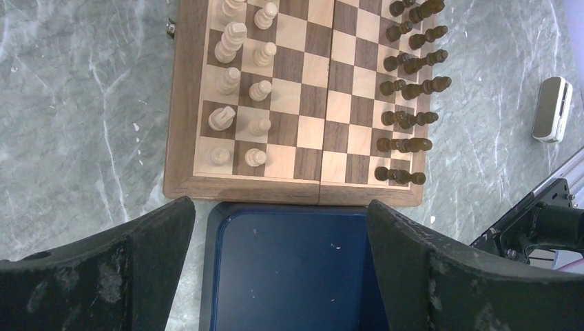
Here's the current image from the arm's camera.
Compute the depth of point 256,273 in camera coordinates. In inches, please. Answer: 11.8 in.
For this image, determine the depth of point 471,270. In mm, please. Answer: 64 mm.
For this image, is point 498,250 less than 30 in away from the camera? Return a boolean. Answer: True
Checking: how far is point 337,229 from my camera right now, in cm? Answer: 33.5 cm.
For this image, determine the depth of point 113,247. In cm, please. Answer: 8.4 cm.
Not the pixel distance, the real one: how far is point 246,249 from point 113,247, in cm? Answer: 21.8 cm.
